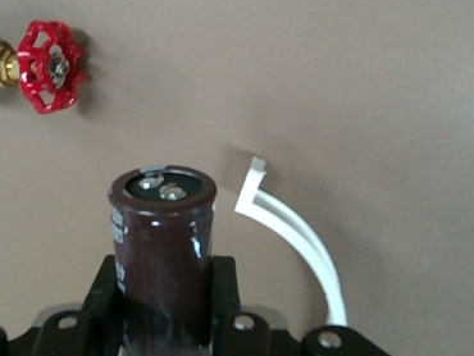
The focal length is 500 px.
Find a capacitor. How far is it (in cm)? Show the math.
Pixel: (162, 204)
Edges: (118, 281), (209, 281)
Size in the image = 209 - 118 = 91 px
Actual size ≈ 2.6 cm
Distance = focal length · actual size / size in the image = 500 · 2.6 / 91 = 14.3 cm
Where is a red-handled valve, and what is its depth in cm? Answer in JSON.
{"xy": [50, 76], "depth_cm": 25.9}
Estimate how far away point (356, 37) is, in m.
0.267
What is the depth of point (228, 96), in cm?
28.5
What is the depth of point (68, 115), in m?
0.304
